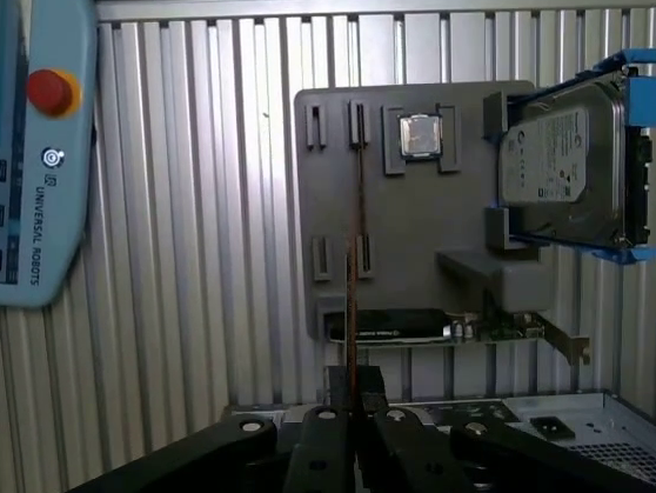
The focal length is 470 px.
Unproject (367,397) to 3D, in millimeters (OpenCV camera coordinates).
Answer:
(11, 42, 131)

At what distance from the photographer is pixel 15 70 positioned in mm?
347

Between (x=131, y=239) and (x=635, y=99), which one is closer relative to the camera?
(x=635, y=99)

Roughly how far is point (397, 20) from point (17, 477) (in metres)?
0.533

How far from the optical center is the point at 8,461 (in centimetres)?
41.4

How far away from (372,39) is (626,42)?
0.737ft

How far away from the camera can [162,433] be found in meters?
0.418

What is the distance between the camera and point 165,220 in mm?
397

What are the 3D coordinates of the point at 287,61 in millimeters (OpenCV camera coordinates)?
(-35, -157, 390)

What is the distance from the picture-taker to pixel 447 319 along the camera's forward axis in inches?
13.90

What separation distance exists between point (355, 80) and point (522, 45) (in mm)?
147

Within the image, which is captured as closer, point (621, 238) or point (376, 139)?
point (621, 238)

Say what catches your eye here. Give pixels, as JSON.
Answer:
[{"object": "ram", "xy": [355, 258]}]

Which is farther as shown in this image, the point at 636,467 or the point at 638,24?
the point at 638,24

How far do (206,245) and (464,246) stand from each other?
0.226 m

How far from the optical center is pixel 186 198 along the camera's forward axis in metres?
0.396

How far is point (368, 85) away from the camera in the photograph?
1.298 feet

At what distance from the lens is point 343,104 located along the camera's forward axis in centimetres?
38.8
